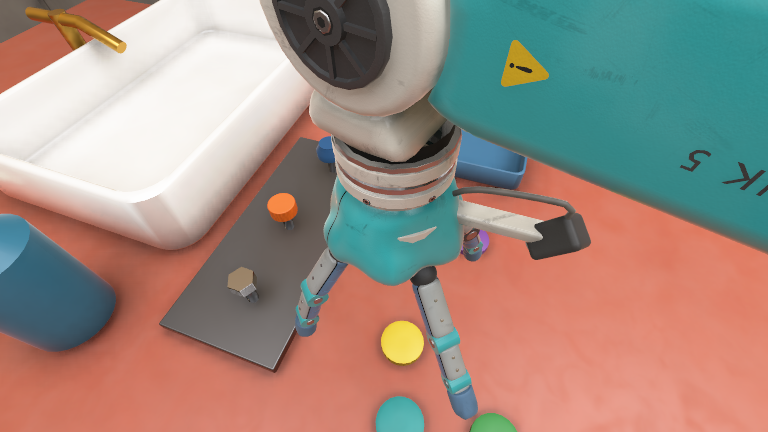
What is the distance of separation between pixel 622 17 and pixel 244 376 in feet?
1.308

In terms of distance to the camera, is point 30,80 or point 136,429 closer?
point 136,429

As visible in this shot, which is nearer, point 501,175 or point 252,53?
point 501,175

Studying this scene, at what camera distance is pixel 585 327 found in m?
0.387

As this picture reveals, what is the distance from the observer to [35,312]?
0.325 metres

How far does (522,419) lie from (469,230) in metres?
0.205

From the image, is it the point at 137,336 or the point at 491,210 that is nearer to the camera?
the point at 491,210

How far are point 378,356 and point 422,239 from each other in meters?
0.231

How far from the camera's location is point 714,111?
6.9 centimetres

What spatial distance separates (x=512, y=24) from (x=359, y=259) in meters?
0.134

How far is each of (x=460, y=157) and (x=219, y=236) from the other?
354mm

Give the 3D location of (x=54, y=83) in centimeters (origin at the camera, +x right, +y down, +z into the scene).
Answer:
(-49.5, -19.9, 54.6)

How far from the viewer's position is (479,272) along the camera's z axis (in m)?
0.429

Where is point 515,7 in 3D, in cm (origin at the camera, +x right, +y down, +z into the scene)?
(2.8, -4.4, 7.7)

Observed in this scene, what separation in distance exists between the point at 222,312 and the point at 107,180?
29.3 centimetres

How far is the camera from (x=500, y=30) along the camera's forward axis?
82 mm

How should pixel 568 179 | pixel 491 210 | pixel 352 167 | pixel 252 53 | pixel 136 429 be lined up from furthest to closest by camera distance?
pixel 252 53 > pixel 568 179 > pixel 136 429 > pixel 491 210 > pixel 352 167

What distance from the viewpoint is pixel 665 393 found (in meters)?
0.346

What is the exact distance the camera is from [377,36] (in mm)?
93

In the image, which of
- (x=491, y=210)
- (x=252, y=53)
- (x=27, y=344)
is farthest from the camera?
(x=252, y=53)

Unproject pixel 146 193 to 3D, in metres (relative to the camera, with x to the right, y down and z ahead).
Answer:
(-0.249, -0.024, 0.381)

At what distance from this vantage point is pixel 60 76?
551 millimetres

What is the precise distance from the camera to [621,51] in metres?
0.071
